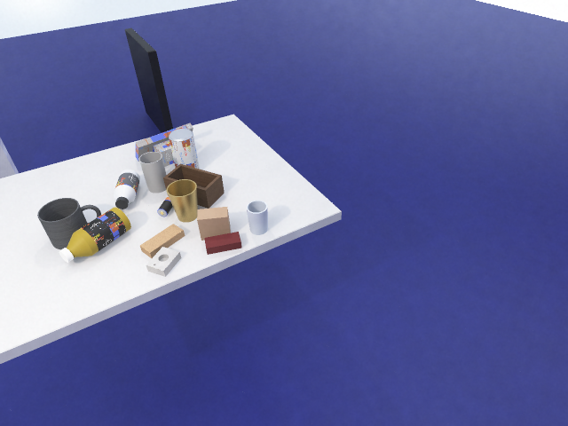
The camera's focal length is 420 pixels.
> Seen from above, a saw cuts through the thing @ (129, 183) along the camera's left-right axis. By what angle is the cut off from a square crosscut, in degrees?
5 deg.
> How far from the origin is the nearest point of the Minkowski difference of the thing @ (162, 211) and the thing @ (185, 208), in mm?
20 millimetres.
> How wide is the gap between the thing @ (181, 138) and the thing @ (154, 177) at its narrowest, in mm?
38 millimetres.
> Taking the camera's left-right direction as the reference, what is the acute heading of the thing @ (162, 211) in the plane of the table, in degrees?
78 deg.
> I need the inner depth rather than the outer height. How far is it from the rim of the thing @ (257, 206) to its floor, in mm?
65 millimetres.
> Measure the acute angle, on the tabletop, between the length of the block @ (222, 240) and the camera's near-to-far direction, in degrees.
77 deg.
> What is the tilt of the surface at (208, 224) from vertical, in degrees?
0 deg.
